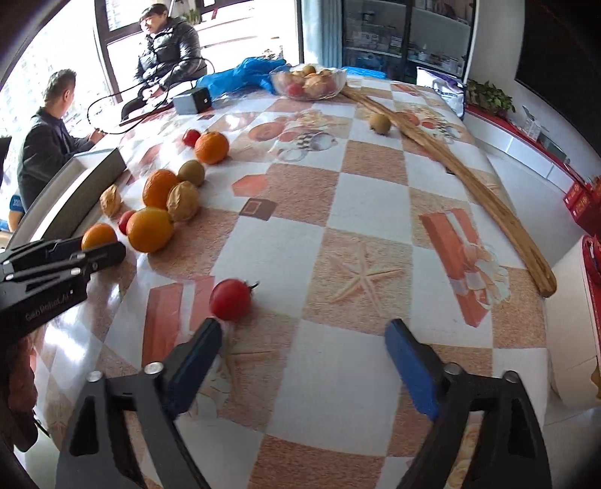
Prompt: At which pixel can you see the long wooden stick, and how far away, in inches?
Response: x=451, y=164, 7 inches

Prompt: With pixel x=438, y=165 as zero, what's the depth of pixel x=473, y=112 (inches)? Tell me briefly.
Response: That's about 35 inches.

Prompt: Check whether the camera can see a small red tomato.
Response: yes

